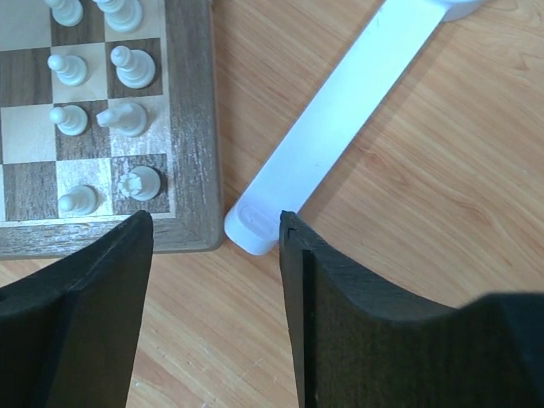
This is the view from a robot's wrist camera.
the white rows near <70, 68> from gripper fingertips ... 12 centimetres
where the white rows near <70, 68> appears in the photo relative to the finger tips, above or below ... above
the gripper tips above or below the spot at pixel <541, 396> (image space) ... above
